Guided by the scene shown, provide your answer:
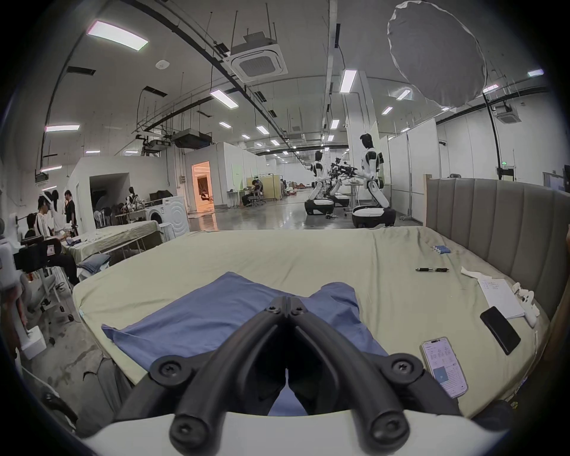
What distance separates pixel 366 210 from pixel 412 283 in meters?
2.269

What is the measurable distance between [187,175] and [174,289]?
8.490 m

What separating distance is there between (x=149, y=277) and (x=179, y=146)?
767.5 cm

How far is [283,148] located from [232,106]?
3974 mm

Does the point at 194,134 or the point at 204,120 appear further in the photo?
the point at 204,120

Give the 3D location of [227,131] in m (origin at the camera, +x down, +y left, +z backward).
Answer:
(-5.175, 3.043, -7.733)

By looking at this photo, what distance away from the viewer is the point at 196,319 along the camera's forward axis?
356 millimetres

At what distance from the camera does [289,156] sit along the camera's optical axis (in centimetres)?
766.6

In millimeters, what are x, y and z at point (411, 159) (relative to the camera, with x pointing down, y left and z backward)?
(-1338, -2474, -2531)

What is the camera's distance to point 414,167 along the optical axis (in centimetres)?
247.0

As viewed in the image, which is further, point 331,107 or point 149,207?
point 331,107

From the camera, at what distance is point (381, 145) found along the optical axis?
3748 mm

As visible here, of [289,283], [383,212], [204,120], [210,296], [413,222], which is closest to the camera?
[210,296]

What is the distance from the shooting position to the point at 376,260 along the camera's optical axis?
0.614 meters

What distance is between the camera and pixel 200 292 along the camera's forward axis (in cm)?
48.7

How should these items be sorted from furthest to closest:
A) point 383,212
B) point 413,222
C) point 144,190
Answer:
point 144,190, point 413,222, point 383,212

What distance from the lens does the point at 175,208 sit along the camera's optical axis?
2562mm

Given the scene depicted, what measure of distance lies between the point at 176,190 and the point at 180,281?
7.863 metres

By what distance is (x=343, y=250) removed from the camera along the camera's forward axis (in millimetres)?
766

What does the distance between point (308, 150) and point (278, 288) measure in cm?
821.7

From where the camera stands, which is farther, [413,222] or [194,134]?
[194,134]

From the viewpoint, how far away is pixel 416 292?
37.7cm

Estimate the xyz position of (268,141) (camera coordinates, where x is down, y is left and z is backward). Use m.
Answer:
(-4.405, 0.832, -7.816)
